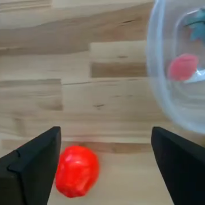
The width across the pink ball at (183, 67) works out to 3.2 centimetres.
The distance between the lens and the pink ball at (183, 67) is 21.9 centimetres.
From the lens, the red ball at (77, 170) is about 22.8 centimetres away.
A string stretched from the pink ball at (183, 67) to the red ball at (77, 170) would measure 18.0 centimetres.
